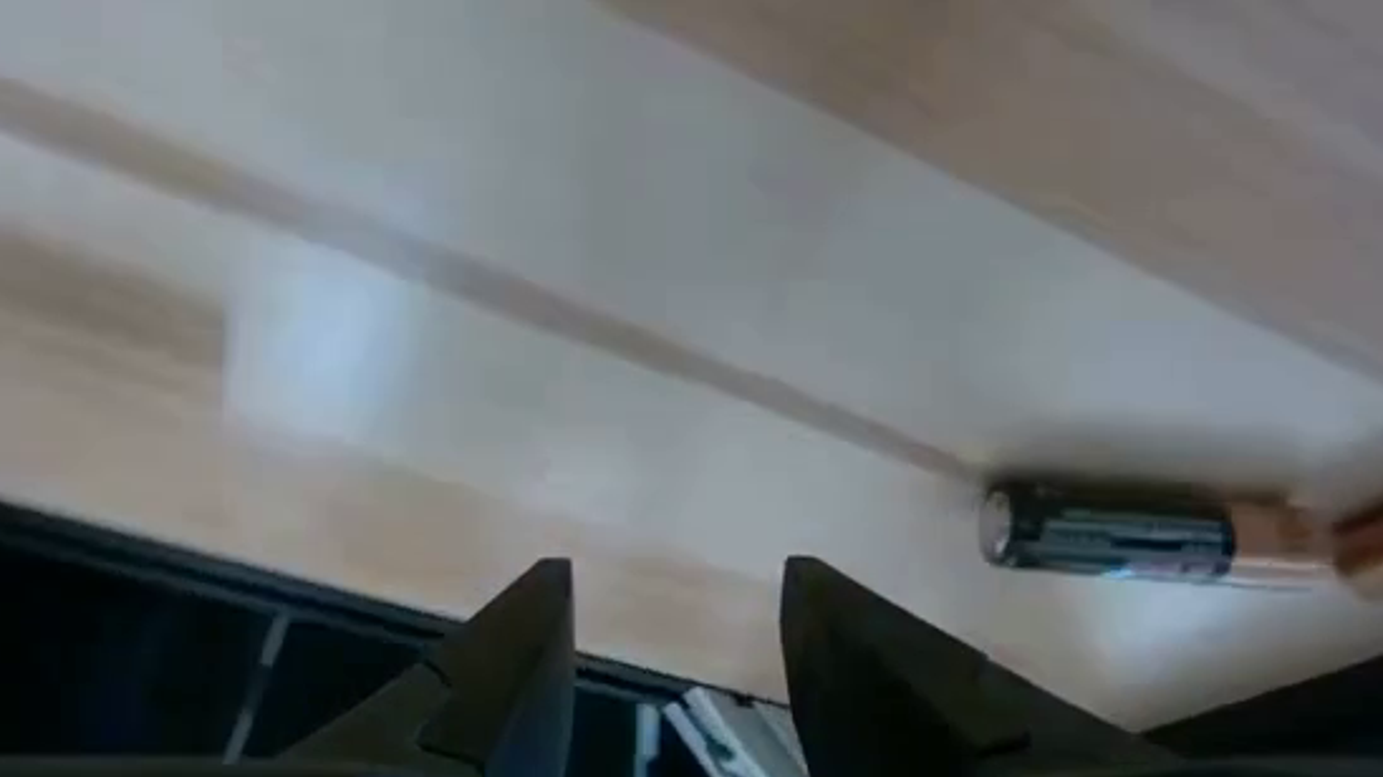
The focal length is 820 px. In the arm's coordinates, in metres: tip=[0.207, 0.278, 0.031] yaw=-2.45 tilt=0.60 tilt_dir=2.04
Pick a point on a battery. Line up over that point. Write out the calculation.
Battery: at (1116, 533)
Spot straight below the gripper: (701, 402)
Offset right in the picture ≈ 0.070 m
Offset up in the picture ≈ -0.016 m
Picture right, in the arm's axes = (cos(yaw), sin(yaw)) = (cos(-2.45), sin(-2.45)) = (-0.770, -0.638)
Picture up, in the arm's axes = (-sin(yaw), cos(yaw)) = (0.638, -0.770)
Move = offset right × picture right + offset up × picture up = 0.070 × (-0.770, -0.638) + (-0.016) × (0.638, -0.770) = (-0.064, -0.032) m
New position = tip + move = (0.207, 0.278) + (-0.064, -0.032) = (0.143, 0.246) m
Length of the move = √((-0.064)² + (-0.032)²) = 0.072 m
Lined up to begin with (within 0.02 m)? 0.072 ≥ 0.02, so no
